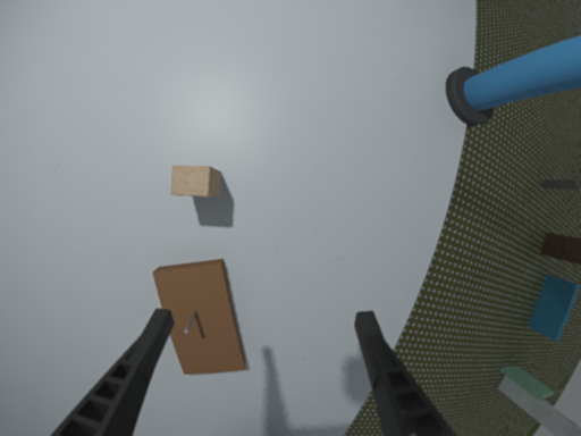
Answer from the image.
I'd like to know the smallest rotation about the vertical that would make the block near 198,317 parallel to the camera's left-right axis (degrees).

83°

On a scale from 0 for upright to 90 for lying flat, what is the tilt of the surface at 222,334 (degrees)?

90°

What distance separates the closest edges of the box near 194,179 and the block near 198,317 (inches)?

2.8 inches

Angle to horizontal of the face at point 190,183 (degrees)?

0°

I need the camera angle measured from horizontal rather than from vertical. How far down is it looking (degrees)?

81°

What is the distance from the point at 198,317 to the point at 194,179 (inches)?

6.3 inches

